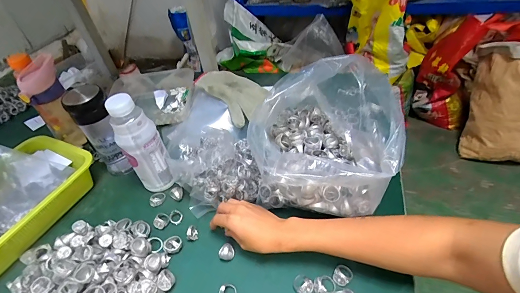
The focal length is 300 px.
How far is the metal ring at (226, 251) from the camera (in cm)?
45.1
